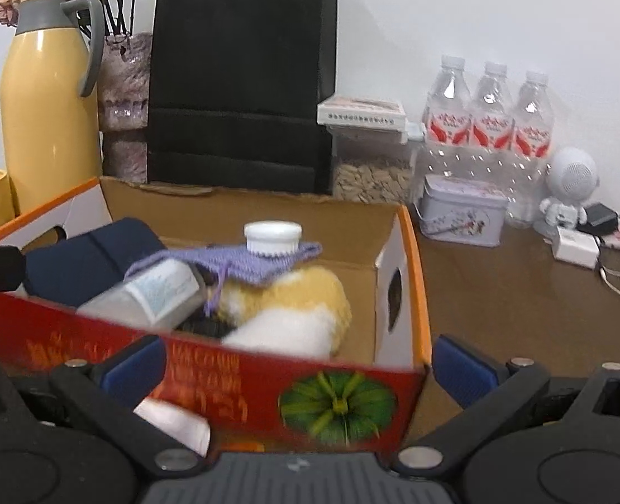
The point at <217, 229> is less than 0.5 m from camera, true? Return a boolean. True
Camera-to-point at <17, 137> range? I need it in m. Roughly 0.411 m
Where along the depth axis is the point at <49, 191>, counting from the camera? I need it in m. Roughly 0.447 m
